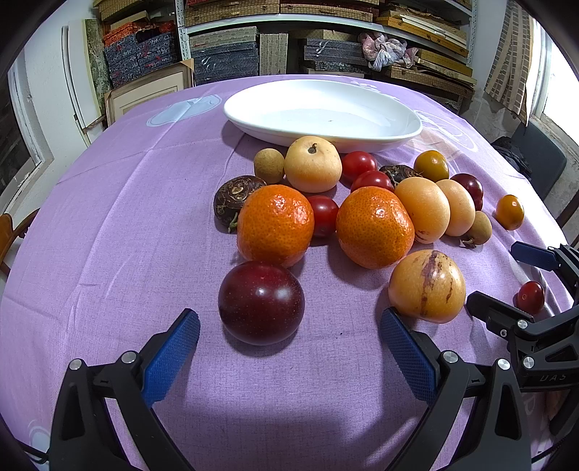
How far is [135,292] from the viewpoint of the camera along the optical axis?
0.121 metres

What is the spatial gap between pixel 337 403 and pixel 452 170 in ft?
0.926

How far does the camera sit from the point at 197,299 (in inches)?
4.76

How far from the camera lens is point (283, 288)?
93mm

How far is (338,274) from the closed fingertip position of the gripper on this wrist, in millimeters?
34

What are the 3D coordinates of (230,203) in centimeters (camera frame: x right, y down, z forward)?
(-3.9, -2.7, 13.8)

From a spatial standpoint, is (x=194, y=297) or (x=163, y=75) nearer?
(x=194, y=297)

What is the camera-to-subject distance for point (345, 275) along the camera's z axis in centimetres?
13.0

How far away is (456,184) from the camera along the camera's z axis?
12.9 cm

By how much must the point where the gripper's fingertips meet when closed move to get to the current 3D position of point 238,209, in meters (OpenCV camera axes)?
(-0.033, -0.058, 0.006)

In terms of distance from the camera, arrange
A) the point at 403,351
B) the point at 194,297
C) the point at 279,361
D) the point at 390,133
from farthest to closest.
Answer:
1. the point at 390,133
2. the point at 194,297
3. the point at 279,361
4. the point at 403,351

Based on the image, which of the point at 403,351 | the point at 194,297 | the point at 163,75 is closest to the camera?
the point at 403,351

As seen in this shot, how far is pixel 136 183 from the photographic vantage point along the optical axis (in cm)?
19.4

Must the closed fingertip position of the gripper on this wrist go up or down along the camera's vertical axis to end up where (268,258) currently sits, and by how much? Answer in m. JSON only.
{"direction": "up", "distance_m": 0.029}

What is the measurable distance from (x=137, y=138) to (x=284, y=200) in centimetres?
34.9

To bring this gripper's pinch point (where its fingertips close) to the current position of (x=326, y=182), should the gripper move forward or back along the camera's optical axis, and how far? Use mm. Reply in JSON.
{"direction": "forward", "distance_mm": 24}

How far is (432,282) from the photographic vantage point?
8.5 centimetres

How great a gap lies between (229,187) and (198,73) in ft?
4.514

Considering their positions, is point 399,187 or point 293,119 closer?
point 399,187

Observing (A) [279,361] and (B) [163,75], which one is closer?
(A) [279,361]

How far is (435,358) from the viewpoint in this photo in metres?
0.063

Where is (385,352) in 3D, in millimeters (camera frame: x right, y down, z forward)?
(50, 57, 102)

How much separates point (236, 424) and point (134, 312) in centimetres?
9.2

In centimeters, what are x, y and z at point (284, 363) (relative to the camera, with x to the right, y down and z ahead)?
(-0.3, 5.8, 10.0)

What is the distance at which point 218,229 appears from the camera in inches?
6.01

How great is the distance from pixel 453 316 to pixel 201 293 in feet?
0.458

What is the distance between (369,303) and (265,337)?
64 millimetres
